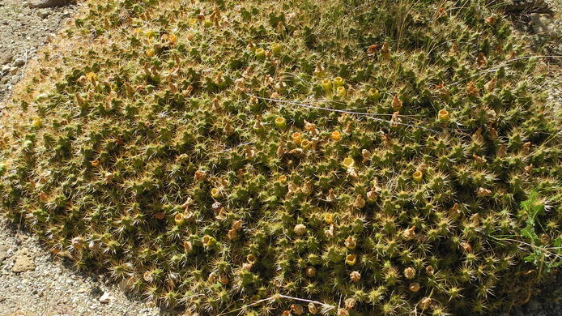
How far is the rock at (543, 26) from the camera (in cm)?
282.4
